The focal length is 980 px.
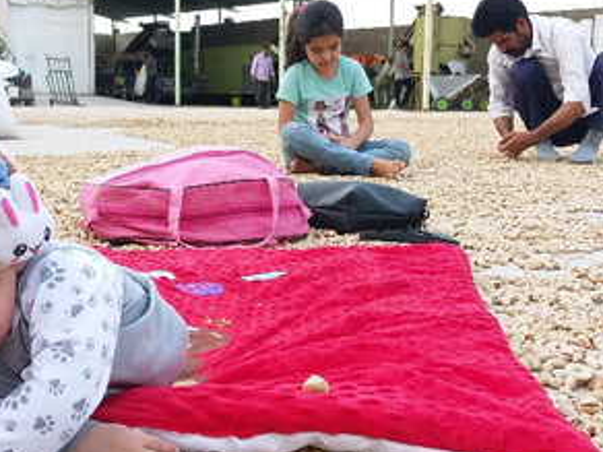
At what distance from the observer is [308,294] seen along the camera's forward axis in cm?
216

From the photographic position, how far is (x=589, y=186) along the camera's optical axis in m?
4.64

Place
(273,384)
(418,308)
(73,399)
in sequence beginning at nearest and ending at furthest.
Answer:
(73,399) → (273,384) → (418,308)

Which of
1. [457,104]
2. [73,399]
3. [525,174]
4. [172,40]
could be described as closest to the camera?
[73,399]

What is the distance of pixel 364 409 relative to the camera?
1.35m

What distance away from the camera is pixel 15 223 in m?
1.16

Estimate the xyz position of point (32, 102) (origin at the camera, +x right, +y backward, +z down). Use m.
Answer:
(-5.03, -18.07, -2.32)

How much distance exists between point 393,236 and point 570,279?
0.59m

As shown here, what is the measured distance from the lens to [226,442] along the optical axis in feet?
4.41

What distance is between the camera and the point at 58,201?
383 cm

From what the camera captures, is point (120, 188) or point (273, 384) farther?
point (120, 188)

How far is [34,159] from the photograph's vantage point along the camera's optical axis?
5652 mm

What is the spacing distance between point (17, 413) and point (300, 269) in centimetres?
130

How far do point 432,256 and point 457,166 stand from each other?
3.06m

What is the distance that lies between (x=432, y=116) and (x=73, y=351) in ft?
36.7

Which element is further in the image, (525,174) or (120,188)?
(525,174)

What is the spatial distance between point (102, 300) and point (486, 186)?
11.4 ft

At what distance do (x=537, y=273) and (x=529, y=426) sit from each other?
1449 mm

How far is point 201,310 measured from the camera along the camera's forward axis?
2.11 m

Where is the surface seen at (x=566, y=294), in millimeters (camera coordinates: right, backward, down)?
(644, -2456, 167)

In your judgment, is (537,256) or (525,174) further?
(525,174)

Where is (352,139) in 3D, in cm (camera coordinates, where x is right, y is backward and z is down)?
(24, -481, -42)

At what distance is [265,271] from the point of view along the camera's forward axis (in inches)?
97.1
